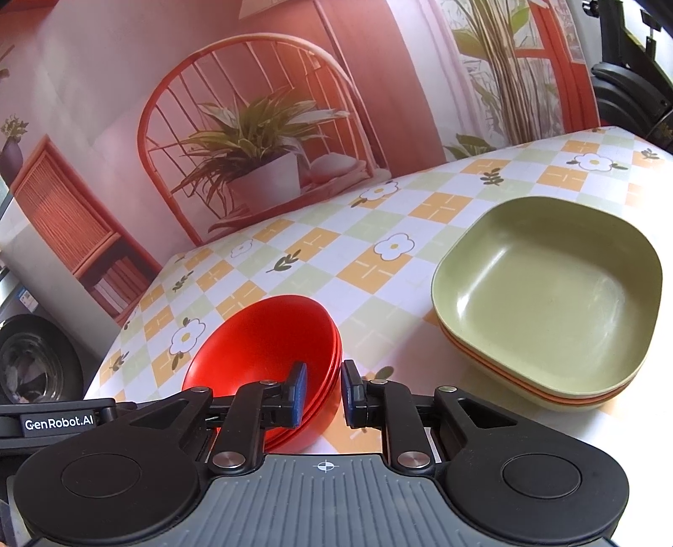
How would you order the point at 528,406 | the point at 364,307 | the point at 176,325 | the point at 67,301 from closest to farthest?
the point at 528,406 → the point at 364,307 → the point at 176,325 → the point at 67,301

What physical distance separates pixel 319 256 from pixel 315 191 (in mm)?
259

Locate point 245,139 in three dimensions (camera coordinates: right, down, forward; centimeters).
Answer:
(-13.6, -27.4, 50.1)

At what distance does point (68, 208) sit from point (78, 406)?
25.70 inches

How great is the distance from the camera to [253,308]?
0.203 m

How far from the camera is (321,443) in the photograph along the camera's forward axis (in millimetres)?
191

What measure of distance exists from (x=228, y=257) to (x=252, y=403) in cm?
41.0

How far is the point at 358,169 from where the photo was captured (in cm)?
54.8

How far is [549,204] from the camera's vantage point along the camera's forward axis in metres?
0.183

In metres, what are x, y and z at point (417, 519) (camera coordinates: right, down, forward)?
(0.016, 0.037, 0.040)

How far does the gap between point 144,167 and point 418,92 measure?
20.35 inches

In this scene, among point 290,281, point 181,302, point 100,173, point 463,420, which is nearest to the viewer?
point 463,420

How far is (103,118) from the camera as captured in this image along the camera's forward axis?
1.326ft

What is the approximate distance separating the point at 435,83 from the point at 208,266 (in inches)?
19.53

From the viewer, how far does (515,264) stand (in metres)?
0.205

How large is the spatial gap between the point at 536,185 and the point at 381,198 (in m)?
0.202

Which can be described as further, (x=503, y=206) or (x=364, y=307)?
(x=364, y=307)

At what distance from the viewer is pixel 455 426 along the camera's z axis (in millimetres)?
68

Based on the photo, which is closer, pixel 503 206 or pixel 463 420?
pixel 463 420

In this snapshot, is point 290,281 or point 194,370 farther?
point 290,281

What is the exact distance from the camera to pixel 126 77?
366mm

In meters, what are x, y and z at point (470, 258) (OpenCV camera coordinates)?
(0.106, -0.025, 0.206)

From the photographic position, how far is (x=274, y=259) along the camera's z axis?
399 millimetres
